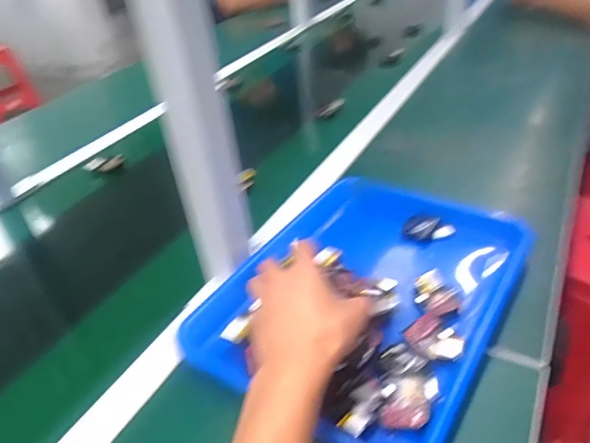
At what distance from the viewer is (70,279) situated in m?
0.82

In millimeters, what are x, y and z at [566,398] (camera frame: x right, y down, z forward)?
(613, 399, 1069)

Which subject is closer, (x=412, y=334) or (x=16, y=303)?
(x=412, y=334)

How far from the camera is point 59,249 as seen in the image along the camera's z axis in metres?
0.80

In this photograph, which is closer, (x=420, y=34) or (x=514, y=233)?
(x=514, y=233)

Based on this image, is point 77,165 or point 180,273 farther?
point 77,165

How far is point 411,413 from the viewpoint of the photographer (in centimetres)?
36.5

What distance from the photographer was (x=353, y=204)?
2.038 feet

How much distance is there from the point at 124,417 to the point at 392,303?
0.854 ft

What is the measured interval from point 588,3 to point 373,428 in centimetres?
135.3

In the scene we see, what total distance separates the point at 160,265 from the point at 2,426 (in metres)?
0.23

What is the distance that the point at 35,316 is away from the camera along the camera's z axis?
31.69 inches

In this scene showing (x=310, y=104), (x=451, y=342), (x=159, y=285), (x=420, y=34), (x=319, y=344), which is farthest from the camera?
(x=310, y=104)

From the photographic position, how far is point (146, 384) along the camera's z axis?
1.411 feet

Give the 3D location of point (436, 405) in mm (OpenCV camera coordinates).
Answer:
(111, 143, 370)

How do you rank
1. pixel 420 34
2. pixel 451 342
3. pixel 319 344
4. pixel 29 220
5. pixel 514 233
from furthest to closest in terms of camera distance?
pixel 420 34 → pixel 29 220 → pixel 514 233 → pixel 451 342 → pixel 319 344

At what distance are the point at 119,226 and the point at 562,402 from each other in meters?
1.02

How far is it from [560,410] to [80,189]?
1.10 meters

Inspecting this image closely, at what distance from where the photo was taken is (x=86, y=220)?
80.2cm

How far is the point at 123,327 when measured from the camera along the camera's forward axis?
0.56 meters

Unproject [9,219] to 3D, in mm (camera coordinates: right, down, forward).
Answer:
(-450, -4, 747)

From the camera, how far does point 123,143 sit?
78.3cm

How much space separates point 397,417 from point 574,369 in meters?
0.92
